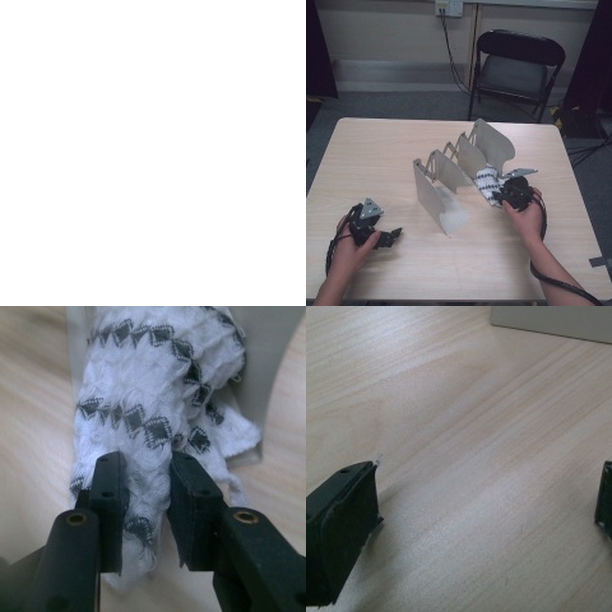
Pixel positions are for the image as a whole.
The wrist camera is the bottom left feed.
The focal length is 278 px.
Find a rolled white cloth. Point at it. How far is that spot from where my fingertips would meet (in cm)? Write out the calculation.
Where the fingertips would meet: pixel (141, 479), depth ≈ 11.2 cm
Rolled white cloth: pixel (149, 402), depth ≈ 8.9 cm
Ahead = object depth − fingertip depth = 8.9 − 11.2 = -2.3 cm
Right of the fingertips ≈ 0.1 cm
Down from the fingertips ≈ -2.7 cm
Distance = √(ahead² + right² + down²) = √((-2.3)² + 0.1² + (-2.7)²) = 3.5 cm
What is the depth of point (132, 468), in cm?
9.0
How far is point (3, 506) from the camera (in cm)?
12.4
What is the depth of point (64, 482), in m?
0.128
